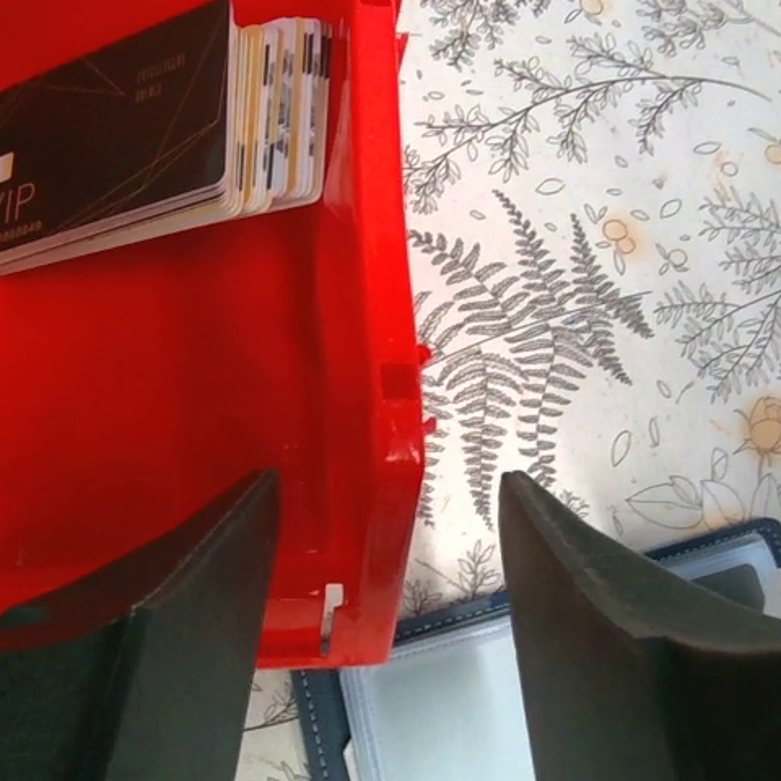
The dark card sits 11.3 centimeters from the gripper's fingertips.
